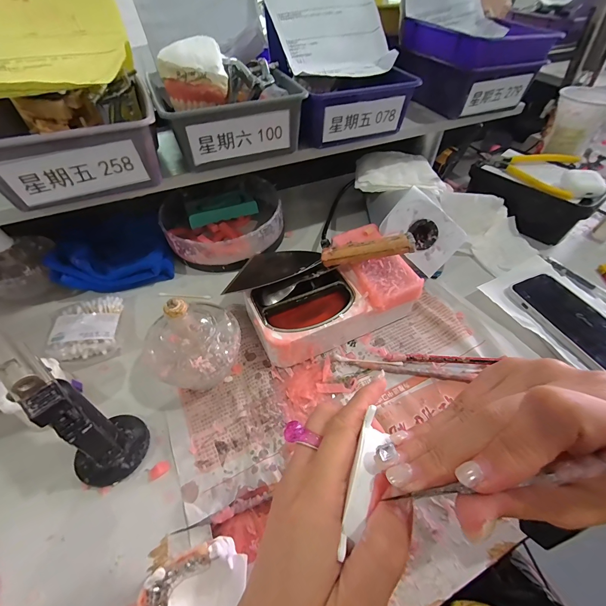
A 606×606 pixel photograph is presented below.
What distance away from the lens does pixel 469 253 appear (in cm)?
46.7

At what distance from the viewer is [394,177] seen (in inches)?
17.86

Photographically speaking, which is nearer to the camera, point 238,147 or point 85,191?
point 85,191

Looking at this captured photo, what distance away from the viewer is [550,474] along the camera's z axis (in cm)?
11.0

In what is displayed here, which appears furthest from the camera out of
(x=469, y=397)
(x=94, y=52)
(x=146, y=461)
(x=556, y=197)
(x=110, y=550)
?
(x=556, y=197)

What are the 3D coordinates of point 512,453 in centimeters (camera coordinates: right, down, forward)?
(7.9, 5.7, 11.2)

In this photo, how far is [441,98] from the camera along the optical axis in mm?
479

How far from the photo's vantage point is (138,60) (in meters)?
0.380

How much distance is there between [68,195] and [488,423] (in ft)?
1.278

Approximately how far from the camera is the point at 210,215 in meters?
0.471

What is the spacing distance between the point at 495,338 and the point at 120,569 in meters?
0.430

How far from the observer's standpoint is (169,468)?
27.2cm

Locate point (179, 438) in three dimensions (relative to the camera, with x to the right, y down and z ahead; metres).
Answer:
(-0.120, 0.132, 0.289)

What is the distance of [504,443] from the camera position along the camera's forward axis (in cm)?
11.5

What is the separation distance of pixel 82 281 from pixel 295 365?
0.975 ft

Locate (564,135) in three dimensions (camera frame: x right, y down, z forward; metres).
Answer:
(0.466, -0.298, 0.528)

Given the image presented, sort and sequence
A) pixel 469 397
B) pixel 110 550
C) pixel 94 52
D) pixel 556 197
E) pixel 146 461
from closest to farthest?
pixel 469 397 < pixel 110 550 < pixel 146 461 < pixel 94 52 < pixel 556 197

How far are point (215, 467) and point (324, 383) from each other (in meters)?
0.131

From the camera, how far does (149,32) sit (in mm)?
372

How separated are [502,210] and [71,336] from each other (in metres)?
0.634

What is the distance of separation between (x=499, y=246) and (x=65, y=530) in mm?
622

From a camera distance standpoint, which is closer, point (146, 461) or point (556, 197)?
point (146, 461)

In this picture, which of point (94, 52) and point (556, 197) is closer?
point (94, 52)
